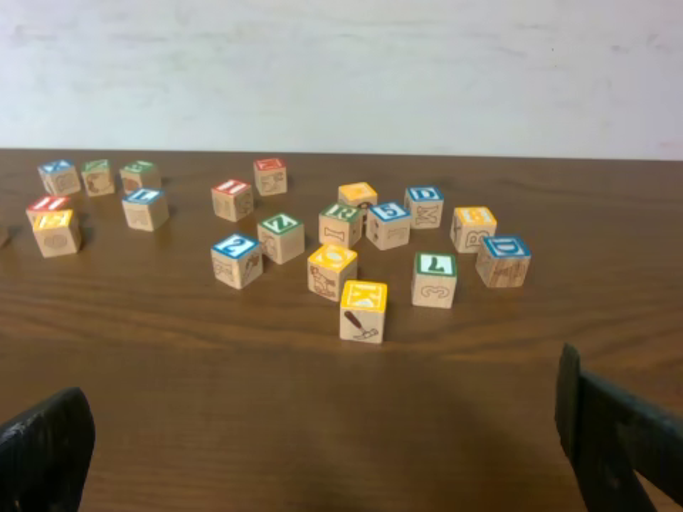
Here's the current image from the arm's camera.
Operator: Tell me how far into the scene pixel (520, 363) sits, measured from the camera. (Unit: mm)
Robot: 315
Operator: Between pixel (423, 343) and pixel (682, 140), which is at greater depth?
Robot: pixel (682, 140)
Operator: What's the depth of pixel (20, 364) in this frame? (Unit: mm)
Robot: 301
Operator: Depth comparison between pixel (434, 280) and pixel (325, 376): which is farther?
Robot: pixel (434, 280)
Operator: Depth to pixel (500, 245), please. (Unit: mm)
Robot: 377
Operator: distance from pixel (682, 140) to pixel (325, 376)? (Unit: mm)
Robot: 560
Operator: Estimate, in the real 3D scene, the distance from pixel (500, 245) to pixel (423, 343). (Unit: mm)
Robot: 110
